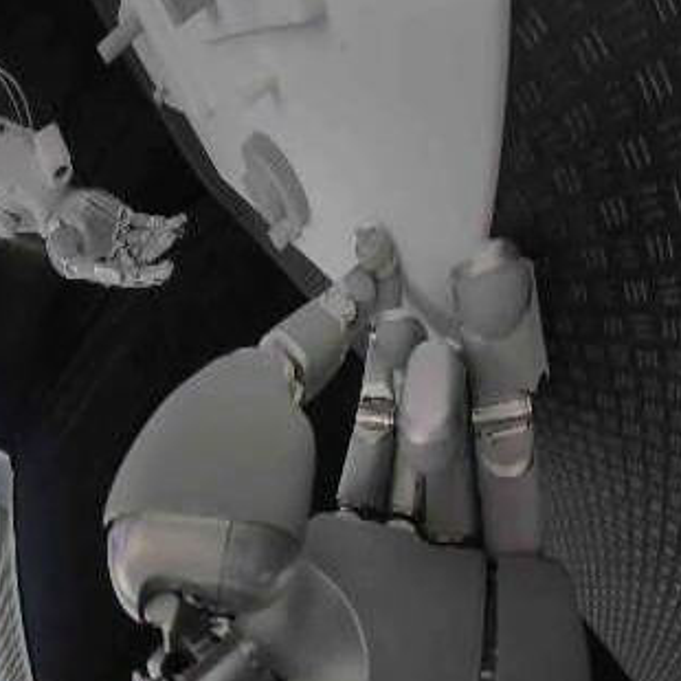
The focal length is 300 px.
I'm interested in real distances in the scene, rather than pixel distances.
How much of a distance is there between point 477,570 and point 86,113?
0.787 meters

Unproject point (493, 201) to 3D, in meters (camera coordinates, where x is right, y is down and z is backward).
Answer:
(0.046, -0.034, -0.080)

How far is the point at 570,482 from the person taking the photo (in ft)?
0.413

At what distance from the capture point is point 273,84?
0.113m

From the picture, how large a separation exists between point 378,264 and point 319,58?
0.235ft

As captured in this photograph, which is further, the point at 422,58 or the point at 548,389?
the point at 548,389

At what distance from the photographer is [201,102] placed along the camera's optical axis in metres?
0.197

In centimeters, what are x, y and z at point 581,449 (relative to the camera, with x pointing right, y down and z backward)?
(10.9, 3.9, -10.6)

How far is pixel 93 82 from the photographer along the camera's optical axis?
0.390m

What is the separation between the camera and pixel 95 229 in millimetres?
272

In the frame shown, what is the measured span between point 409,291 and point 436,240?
41 millimetres

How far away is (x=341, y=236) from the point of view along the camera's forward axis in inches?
6.77

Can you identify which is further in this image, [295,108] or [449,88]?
[295,108]

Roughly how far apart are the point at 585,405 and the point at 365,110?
4.66 inches

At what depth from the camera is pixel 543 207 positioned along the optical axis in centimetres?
6.7

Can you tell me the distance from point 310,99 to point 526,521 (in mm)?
140

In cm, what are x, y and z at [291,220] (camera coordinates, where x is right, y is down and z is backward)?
(-3.2, -6.2, -18.7)

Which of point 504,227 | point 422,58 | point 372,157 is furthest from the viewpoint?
point 372,157

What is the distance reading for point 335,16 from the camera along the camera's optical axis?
0.227 feet

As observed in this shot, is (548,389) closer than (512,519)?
No

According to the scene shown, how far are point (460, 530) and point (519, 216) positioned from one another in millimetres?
76

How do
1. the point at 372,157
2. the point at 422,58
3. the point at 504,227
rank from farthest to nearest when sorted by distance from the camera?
the point at 372,157
the point at 504,227
the point at 422,58

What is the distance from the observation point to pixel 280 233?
21.1cm
